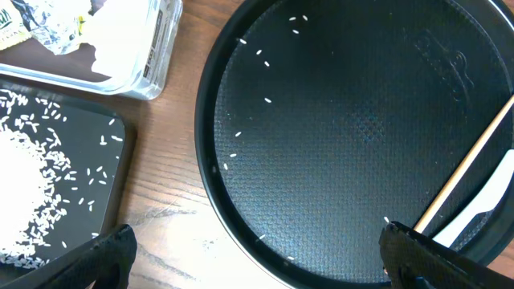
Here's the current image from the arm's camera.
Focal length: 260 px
- What's the along-axis gap between the gripper tips and the white spoon? Report lengths in cm.
- 14.9 cm ahead.
- how far till the fingertips are even with the chopstick
Report lengths in cm.
- Around 17.8 cm forward.
- What's the lateral misalignment of the white spoon relative to the jaws? Report lengths in cm.
- 24.1 cm right or so.
